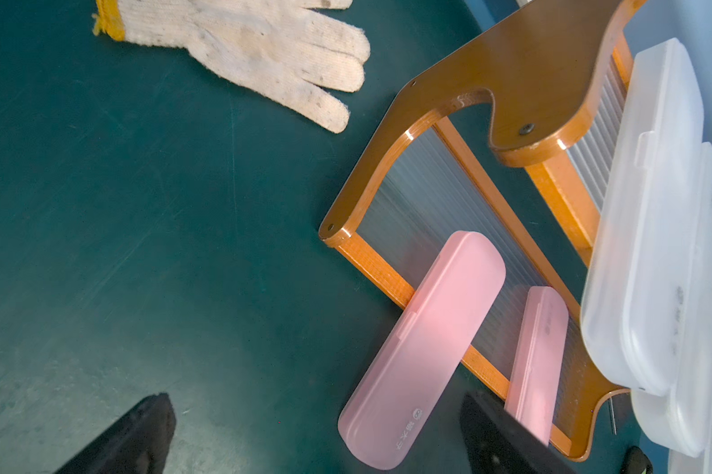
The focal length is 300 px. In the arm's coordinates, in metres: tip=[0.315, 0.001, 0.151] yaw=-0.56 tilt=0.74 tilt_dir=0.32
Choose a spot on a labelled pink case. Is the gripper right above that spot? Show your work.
Labelled pink case: at (396, 394)
Going straight down, the gripper lands at: (220, 319)
Gap right in the image ≈ 0.135 m
Gap up in the image ≈ -0.064 m
Image right, in the arm's axes = (cos(yaw), sin(yaw)) = (cos(-0.56), sin(-0.56)) = (0.847, -0.531)
Image up, in the arm's axes = (-sin(yaw), cos(yaw)) = (0.531, 0.847)
Move = gap right × image right + gap up × image up = 0.135 × (0.847, -0.531) + (-0.064) × (0.531, 0.847) = (0.080, -0.126) m
New position = tip + move = (0.315, 0.001) + (0.080, -0.126) = (0.395, -0.125) m
Distance to move = √(0.080² + (-0.126)²) = 0.149 m
Lined up (within 0.02 m)? 0.149 ≥ 0.02, so no
